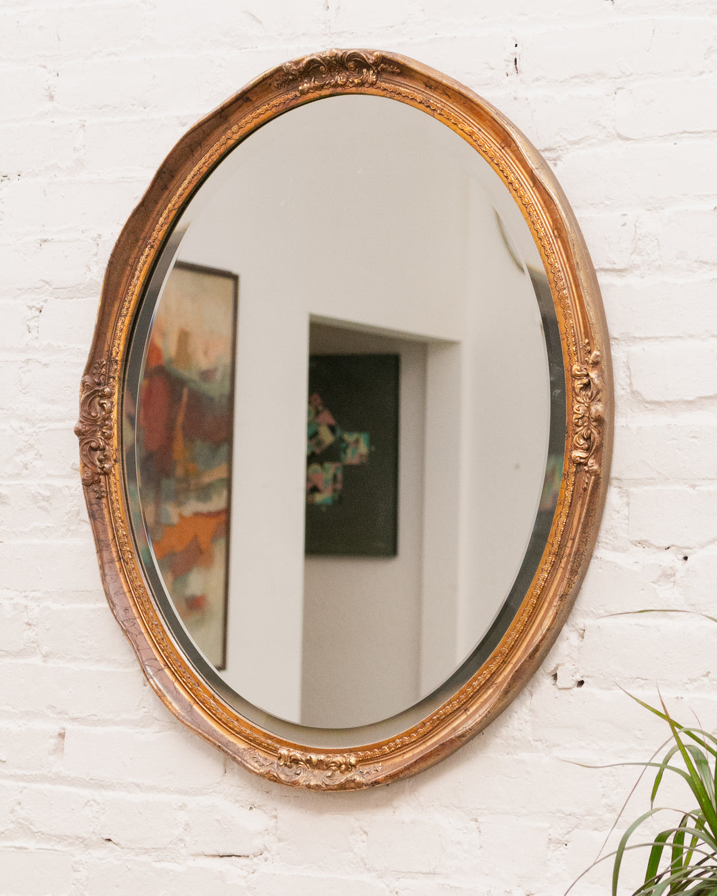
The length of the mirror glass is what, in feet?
My estimate is 2.2 ft.
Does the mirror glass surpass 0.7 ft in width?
yes
